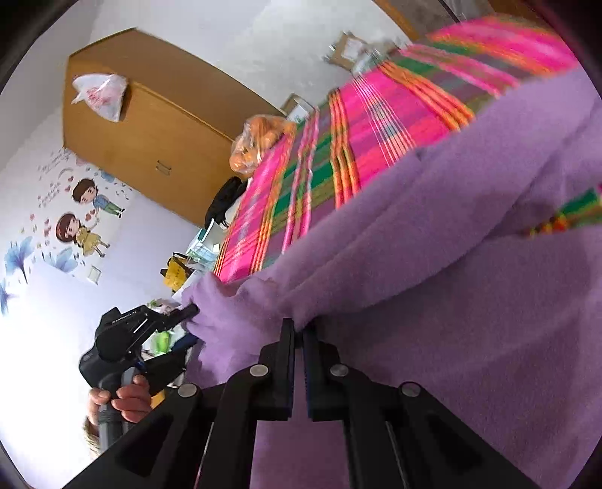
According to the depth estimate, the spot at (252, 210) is 40.3cm from the camera.
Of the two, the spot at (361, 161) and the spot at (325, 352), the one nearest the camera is the spot at (325, 352).
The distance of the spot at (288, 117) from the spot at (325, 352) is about 145.5cm.
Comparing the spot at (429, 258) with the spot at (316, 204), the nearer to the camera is the spot at (429, 258).
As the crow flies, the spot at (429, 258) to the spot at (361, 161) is 14.3cm.
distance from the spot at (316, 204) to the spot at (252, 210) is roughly 19.7cm
